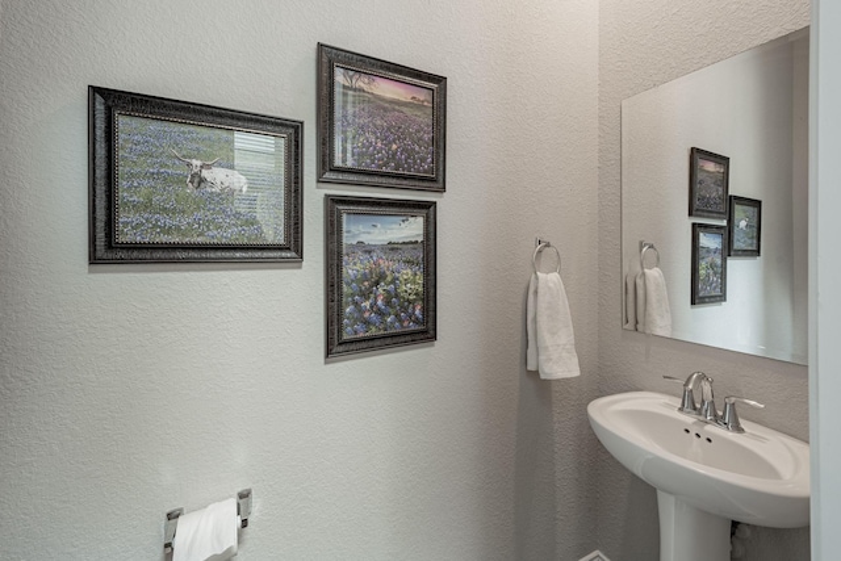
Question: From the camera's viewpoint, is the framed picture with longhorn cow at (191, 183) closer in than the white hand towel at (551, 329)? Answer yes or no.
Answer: yes

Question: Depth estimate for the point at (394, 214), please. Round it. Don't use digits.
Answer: one hundred twenty-three centimetres

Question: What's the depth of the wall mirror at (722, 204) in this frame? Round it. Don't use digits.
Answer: one hundred twenty-five centimetres

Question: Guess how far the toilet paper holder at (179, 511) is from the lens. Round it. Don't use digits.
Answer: one hundred two centimetres

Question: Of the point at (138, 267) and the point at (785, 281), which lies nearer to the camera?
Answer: the point at (138, 267)

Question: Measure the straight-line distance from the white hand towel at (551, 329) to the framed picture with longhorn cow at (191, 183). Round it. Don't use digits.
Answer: one hundred centimetres

